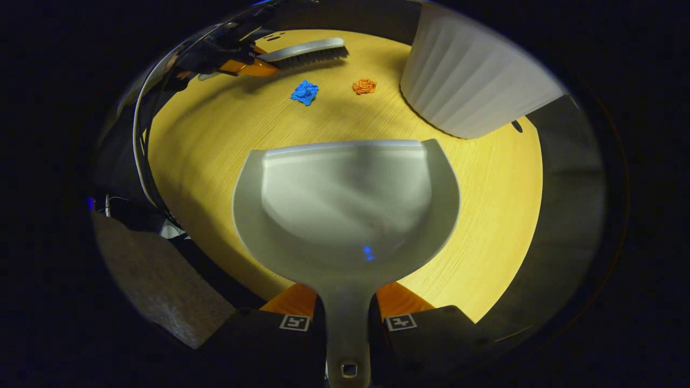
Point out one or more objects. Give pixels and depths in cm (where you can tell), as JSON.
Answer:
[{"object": "broom", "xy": [304, 52]}, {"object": "garbage bin", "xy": [474, 86]}, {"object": "blue paper scrap", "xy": [304, 92], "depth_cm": 22.2}, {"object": "orange paper scrap", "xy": [364, 85], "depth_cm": 22.8}]

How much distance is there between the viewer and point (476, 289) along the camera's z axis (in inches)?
7.51

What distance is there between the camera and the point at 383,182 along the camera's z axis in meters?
0.17

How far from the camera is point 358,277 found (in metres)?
0.12

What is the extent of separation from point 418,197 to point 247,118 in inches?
12.00

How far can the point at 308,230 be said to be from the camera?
16.4 cm

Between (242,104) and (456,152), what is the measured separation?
40.1 centimetres

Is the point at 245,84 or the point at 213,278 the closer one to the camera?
the point at 213,278

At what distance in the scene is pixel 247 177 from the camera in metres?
0.16

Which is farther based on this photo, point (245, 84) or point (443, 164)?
point (245, 84)

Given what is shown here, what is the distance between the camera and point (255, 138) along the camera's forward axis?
234 mm

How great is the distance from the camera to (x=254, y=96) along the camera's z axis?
0.800 ft

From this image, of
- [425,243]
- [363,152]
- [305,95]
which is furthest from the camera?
[305,95]

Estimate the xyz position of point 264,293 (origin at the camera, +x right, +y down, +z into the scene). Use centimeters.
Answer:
(-11.9, 15.9, 19.6)

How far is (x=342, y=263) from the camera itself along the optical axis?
146mm

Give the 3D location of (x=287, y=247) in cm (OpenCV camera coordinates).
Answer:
(-5.5, 5.3, 15.0)

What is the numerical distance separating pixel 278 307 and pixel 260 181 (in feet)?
0.47

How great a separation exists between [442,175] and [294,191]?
15.3cm
